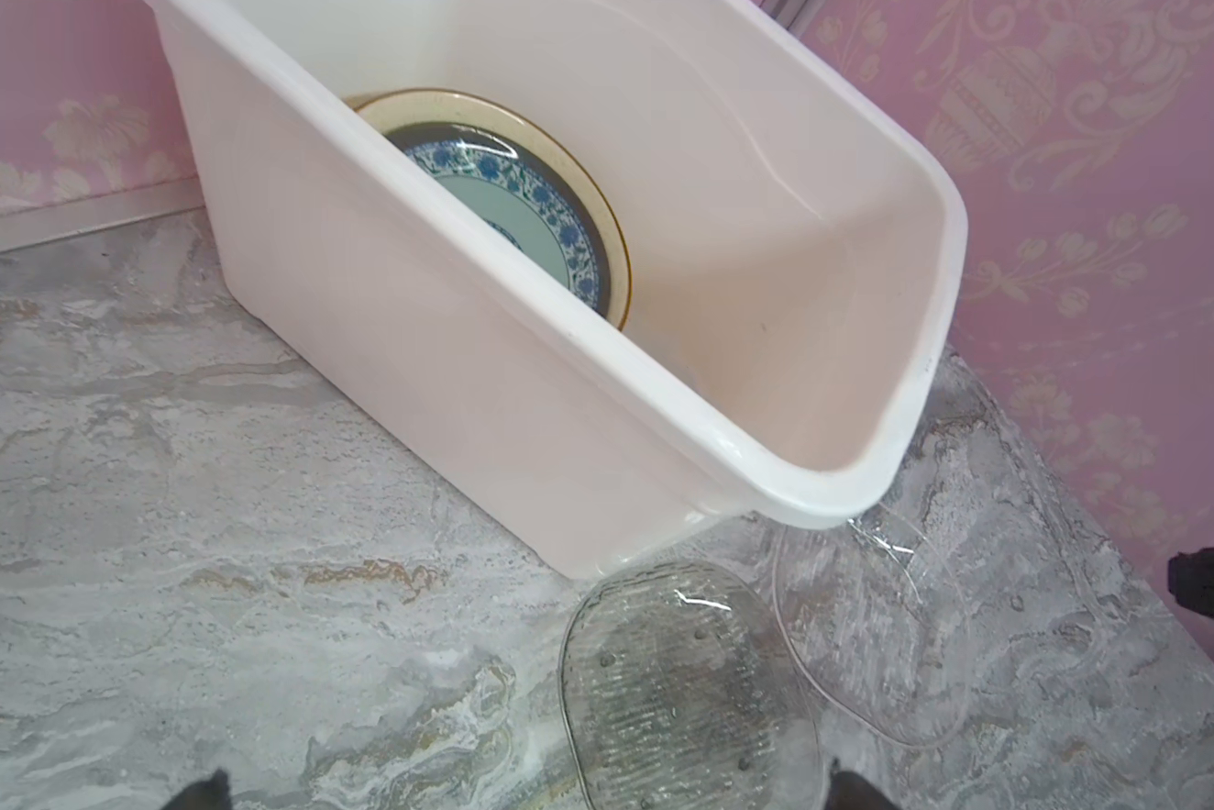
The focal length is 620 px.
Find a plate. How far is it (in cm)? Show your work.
Position in the image: (475, 146)
Endpoints: (412, 90), (630, 275)
Size in the image = sqrt((630 - 412)**2 + (275 - 90)**2) = 286 px
Real size ~ 15.6 cm
Depth = focal length * real size / size in the image = 620 * 15.6 / 286 = 33.8 cm
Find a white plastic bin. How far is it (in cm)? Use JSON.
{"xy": [793, 222], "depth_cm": 33.9}
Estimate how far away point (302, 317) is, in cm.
30.6
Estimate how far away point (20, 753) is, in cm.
24.2
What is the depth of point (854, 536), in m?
0.429
